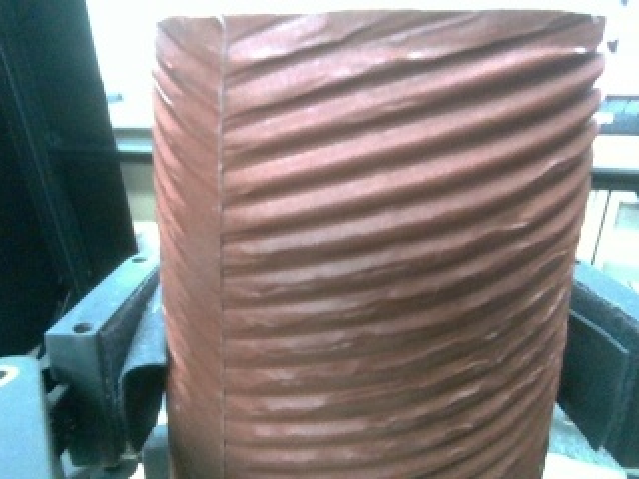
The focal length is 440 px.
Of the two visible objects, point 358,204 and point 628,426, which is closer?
point 358,204

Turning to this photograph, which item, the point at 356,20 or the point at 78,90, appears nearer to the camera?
the point at 356,20

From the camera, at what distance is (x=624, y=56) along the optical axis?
139.7 cm

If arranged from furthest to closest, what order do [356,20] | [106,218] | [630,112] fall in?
[630,112], [106,218], [356,20]

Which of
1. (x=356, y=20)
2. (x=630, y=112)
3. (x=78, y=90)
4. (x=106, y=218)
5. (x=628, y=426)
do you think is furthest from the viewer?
(x=630, y=112)

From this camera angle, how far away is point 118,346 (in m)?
0.066

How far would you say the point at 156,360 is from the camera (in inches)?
2.58

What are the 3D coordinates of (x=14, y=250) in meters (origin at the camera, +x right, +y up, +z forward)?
(-0.870, -0.032, 1.207)

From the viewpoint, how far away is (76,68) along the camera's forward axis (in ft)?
3.599

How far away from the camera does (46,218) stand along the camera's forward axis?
1195 millimetres

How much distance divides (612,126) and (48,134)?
169.0 cm

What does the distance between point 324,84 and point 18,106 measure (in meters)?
1.340

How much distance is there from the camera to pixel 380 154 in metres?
0.048

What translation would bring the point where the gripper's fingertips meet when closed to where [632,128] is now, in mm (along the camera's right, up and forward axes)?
(962, 350, 1252)

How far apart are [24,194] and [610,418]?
57.08 inches

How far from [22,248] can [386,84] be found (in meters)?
1.463

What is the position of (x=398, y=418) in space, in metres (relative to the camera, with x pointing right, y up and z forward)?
(0.010, -0.023, 0.055)

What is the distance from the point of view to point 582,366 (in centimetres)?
7.5

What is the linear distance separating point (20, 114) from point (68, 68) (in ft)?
0.566

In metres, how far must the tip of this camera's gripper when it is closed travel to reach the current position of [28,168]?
1.321

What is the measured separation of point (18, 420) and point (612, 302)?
8.6 cm

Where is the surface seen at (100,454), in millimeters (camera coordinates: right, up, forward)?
(-33, -33, 65)

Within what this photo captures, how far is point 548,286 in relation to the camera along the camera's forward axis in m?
0.060

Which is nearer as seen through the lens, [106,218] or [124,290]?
[124,290]

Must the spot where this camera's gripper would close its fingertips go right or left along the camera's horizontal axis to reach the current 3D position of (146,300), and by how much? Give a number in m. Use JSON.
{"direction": "left", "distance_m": 0.037}

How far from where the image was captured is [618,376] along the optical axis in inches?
2.70

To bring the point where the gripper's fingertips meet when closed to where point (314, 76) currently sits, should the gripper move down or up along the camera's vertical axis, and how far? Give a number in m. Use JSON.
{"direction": "up", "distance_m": 0.024}
